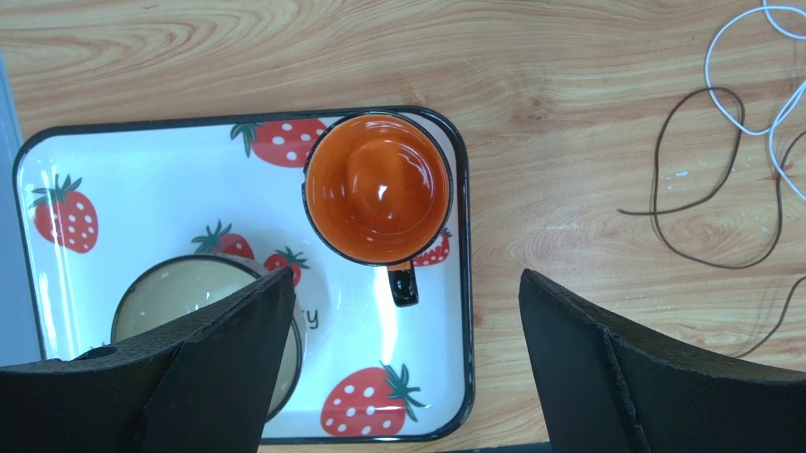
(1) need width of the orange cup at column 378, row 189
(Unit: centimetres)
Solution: 8.9 centimetres
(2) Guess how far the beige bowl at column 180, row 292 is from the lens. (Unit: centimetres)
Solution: 28.0 centimetres
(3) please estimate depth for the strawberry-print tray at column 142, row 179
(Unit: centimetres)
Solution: 32.7 centimetres
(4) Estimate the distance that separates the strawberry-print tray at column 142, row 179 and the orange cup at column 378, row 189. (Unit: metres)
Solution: 0.193 metres
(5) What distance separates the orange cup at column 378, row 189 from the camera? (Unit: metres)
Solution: 0.310 metres
